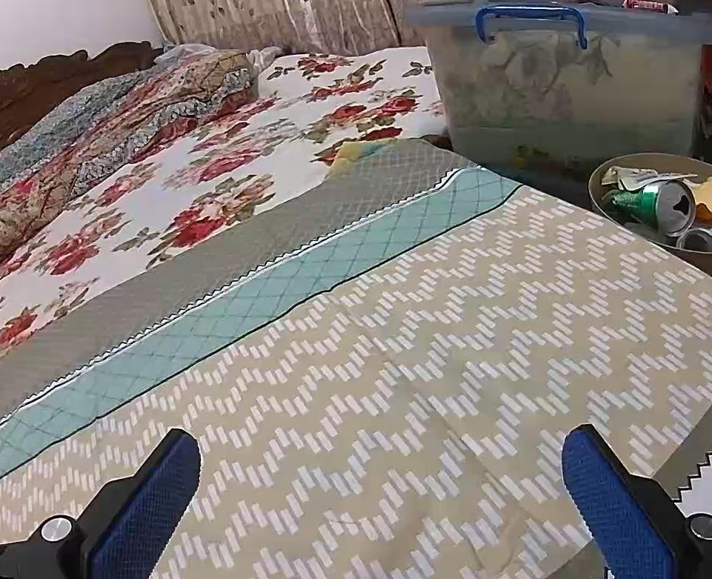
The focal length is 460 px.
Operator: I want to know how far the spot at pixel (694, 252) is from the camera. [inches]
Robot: 12.7in
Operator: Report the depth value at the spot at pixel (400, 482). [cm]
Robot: 22.9cm
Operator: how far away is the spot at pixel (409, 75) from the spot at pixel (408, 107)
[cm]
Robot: 26.4cm
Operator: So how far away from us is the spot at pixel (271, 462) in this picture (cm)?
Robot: 25.9cm
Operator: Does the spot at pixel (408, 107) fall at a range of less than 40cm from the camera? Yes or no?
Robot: no
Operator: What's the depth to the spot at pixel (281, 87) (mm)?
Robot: 1438mm
